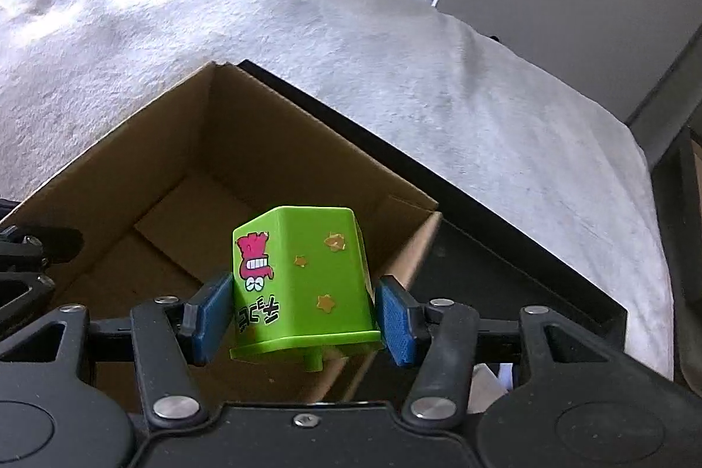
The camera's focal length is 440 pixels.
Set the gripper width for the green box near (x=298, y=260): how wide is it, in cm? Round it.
4 cm
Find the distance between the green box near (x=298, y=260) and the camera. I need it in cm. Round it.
12 cm
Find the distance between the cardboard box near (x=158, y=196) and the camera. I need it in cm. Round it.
25 cm
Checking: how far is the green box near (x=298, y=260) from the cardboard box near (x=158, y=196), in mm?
158 mm
